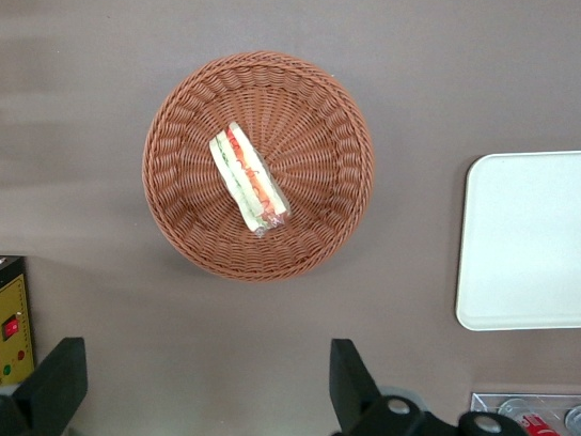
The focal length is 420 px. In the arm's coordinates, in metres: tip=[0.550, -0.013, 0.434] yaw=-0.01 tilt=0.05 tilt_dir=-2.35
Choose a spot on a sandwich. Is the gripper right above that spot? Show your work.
Sandwich: pixel (248, 180)
Going straight down, the gripper lands at: (238, 202)
Gap right in the picture ~ 0.012 m
Gap up in the picture ~ 0.025 m
Picture right, in the arm's axes = (cos(yaw), sin(yaw)) = (cos(-0.01), sin(-0.01)) = (1.000, -0.010)
Picture up, in the arm's axes = (-sin(yaw), cos(yaw)) = (0.010, 1.000)
Move = gap right * picture right + gap up * picture up = 0.012 * (1.000, -0.010) + 0.025 * (0.010, 1.000) = (0.012, 0.025) m
Goal = tip + move = (0.550, -0.013) + (0.012, 0.025) = (0.562, 0.012) m
Distance to move = sqrt(0.012**2 + 0.025**2) = 0.028 m
Lined up (within 0.02 m)? 0.028 >= 0.02, so no
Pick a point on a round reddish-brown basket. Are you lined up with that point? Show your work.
Round reddish-brown basket: pixel (325, 238)
Going straight down, the gripper lands at: (238, 202)
Gap right in the picture ~ 0.114 m
Gap up in the picture ~ -0.063 m
Picture right, in the arm's axes = (cos(yaw), sin(yaw)) = (cos(-0.01), sin(-0.01)) = (1.000, -0.010)
Picture up, in the arm's axes = (-sin(yaw), cos(yaw)) = (0.010, 1.000)
Move = gap right * picture right + gap up * picture up = 0.114 * (1.000, -0.010) + (-0.063) * (0.010, 1.000) = (0.113, -0.064) m
Goal = tip + move = (0.550, -0.013) + (0.113, -0.064) = (0.663, -0.077) m
Distance to move = sqrt(0.113**2 + (-0.064)**2) = 0.130 m
Lined up (within 0.02 m)? 0.130 >= 0.02, so no
